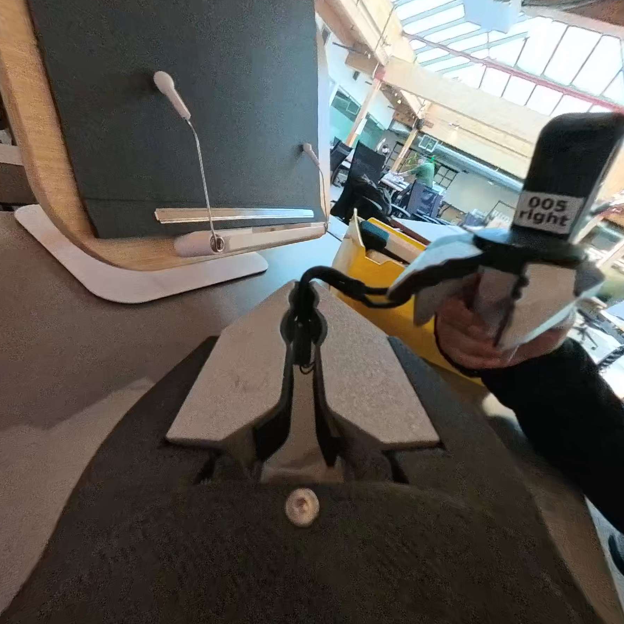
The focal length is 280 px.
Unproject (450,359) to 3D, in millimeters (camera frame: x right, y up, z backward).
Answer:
(128, -44, -266)

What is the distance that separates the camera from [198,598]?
0.040m

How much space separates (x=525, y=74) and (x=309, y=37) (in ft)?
22.090

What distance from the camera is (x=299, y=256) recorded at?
0.490m

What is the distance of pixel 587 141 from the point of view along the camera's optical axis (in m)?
0.185

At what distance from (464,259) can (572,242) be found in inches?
3.92

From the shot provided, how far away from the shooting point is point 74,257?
241 millimetres

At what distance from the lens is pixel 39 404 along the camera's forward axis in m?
0.150

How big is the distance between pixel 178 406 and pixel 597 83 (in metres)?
7.121

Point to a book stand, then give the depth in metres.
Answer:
(172,118), 0.163 metres

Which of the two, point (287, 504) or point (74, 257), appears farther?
point (74, 257)

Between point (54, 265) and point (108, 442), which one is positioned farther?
point (54, 265)

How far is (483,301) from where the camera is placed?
0.236 metres

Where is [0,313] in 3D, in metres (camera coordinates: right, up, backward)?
(-0.202, -0.001, -0.178)

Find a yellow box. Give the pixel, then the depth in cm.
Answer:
(372, 275), 32.5 cm

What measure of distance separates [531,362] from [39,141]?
399mm

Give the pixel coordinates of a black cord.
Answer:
[336,282]

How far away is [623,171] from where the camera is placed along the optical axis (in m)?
5.027

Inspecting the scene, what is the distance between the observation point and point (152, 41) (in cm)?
14.8

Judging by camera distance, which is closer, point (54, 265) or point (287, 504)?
point (287, 504)
